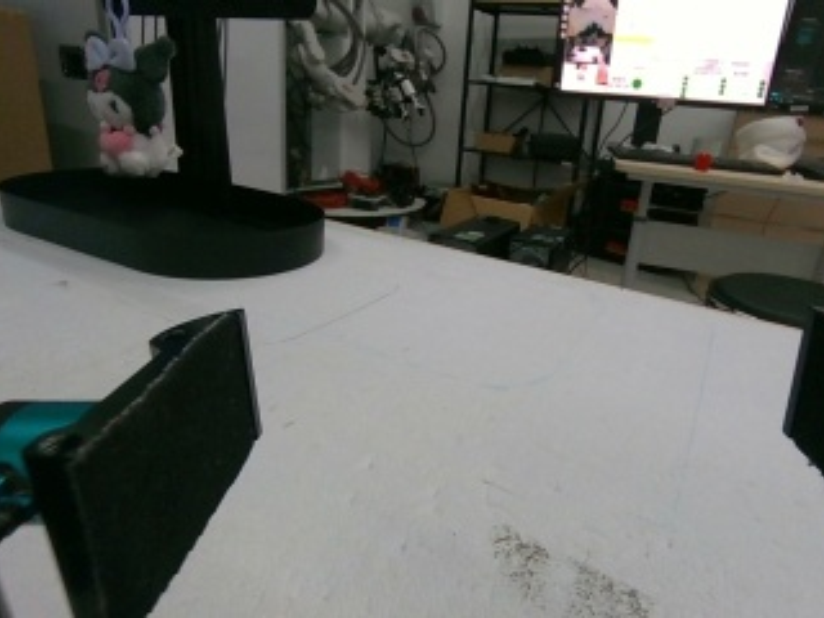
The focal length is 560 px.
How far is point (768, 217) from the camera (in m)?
2.245
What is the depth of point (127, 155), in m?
0.499
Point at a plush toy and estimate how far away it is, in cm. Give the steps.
Location: (124, 96)
Endpoints: (129, 45), (136, 176)
Span in pixels = √((136 − 129)² + (176 − 45)²) = 131 px
True span ≈ 11.1 cm
Depth = focal length × true span / span in pixels = 560 × 11.1 / 131 = 47.5 cm
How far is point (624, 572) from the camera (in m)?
0.170
